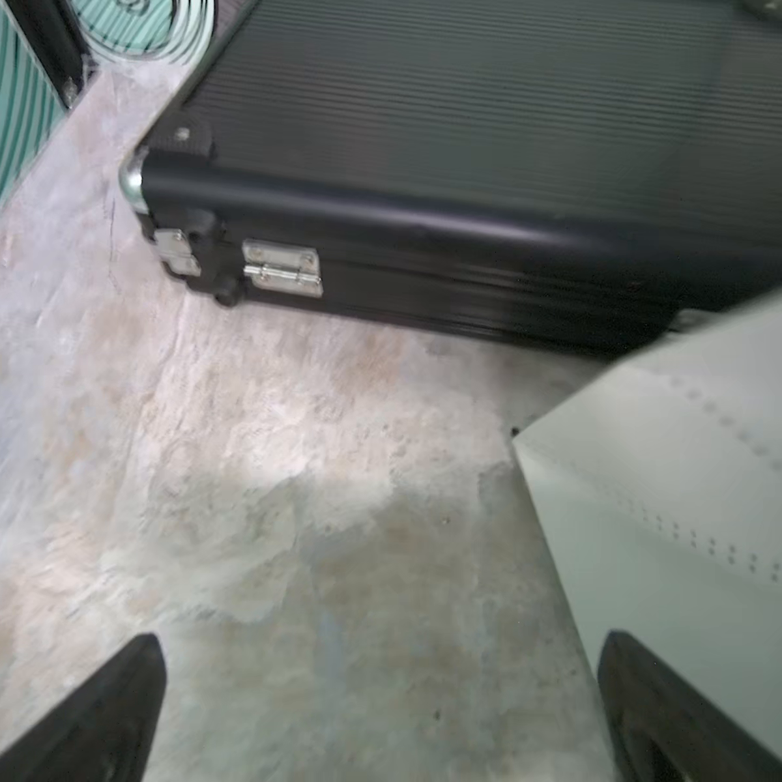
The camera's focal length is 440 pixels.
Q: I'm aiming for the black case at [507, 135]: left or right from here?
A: right
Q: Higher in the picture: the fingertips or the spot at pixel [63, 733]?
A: the fingertips
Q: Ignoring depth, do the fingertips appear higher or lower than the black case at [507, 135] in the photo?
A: lower
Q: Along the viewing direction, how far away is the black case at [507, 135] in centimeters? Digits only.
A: 17.7
